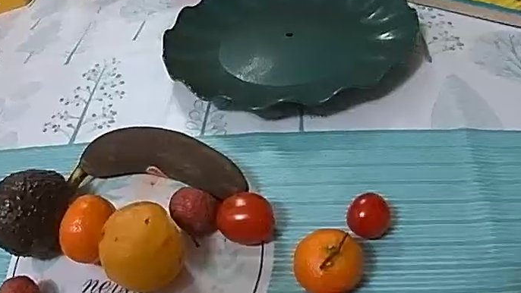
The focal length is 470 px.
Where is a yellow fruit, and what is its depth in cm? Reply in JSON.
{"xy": [141, 240], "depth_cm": 25.5}
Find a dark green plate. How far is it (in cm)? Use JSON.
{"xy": [293, 34], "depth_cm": 43.3}
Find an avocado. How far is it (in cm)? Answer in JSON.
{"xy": [27, 205], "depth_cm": 27.7}
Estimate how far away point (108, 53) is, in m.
0.470
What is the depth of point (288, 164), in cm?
33.9
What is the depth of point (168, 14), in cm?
50.9
